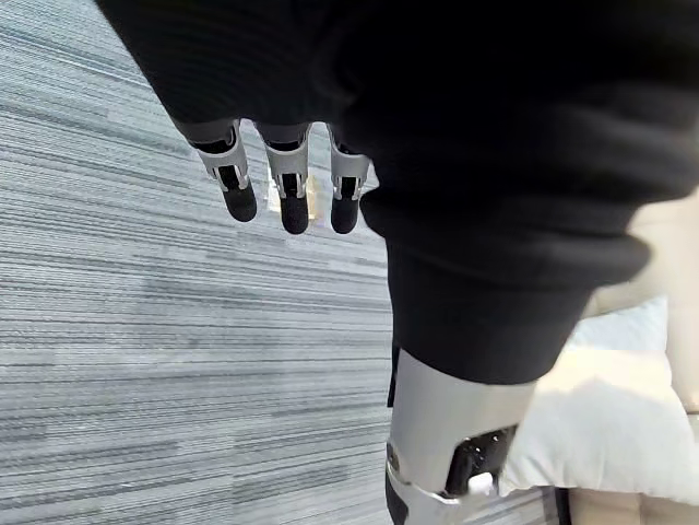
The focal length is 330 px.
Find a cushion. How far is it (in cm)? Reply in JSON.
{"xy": [605, 426], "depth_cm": 70.1}
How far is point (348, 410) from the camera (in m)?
0.605
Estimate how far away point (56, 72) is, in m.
0.490
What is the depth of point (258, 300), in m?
0.570
